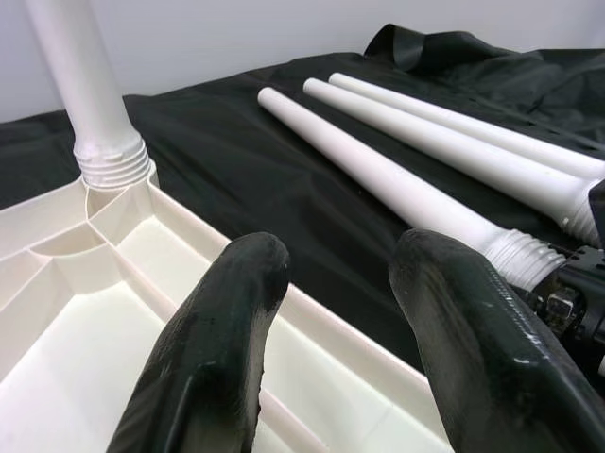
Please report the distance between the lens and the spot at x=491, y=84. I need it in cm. 58.4 cm
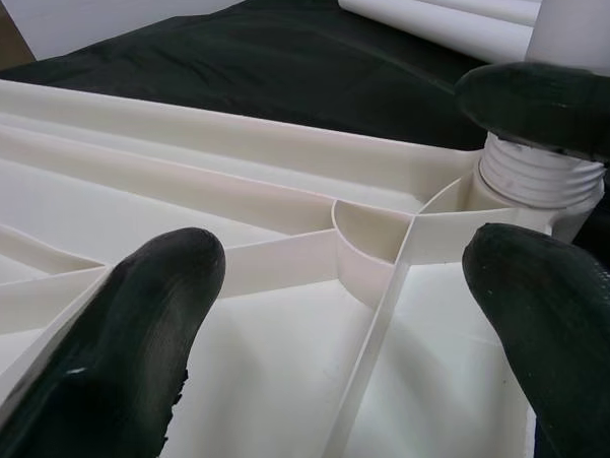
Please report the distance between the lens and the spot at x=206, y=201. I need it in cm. 22.9 cm
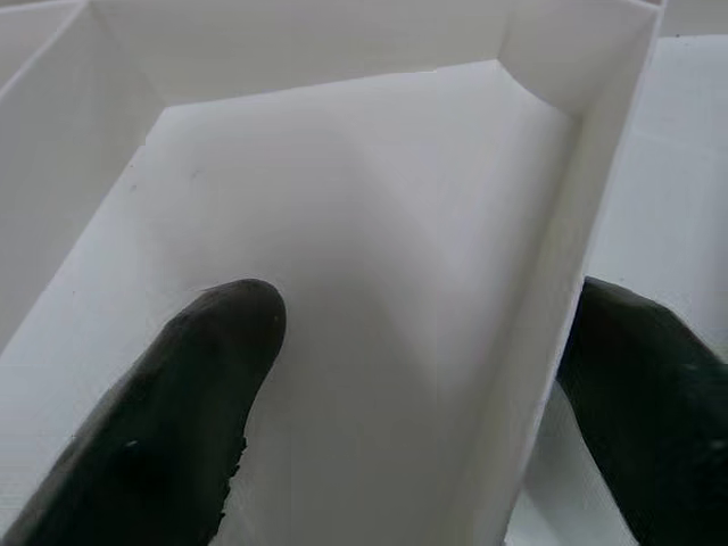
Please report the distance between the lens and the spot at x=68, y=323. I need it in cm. 12.0 cm
